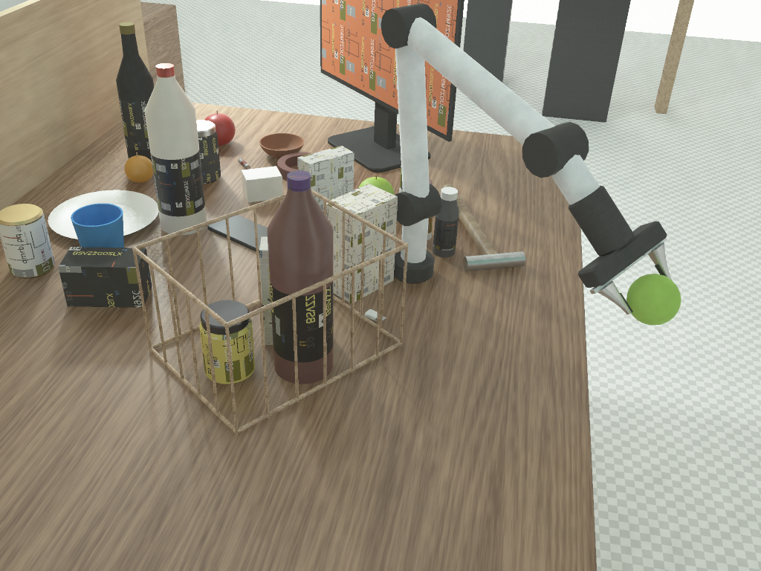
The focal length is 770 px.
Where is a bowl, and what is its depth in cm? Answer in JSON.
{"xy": [281, 144], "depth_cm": 182.1}
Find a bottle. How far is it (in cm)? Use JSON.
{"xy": [447, 224], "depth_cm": 139.5}
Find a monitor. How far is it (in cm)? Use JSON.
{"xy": [375, 73], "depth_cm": 174.7}
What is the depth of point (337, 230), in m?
1.247
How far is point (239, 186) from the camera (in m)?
1.653
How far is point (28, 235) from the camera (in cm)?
128.6
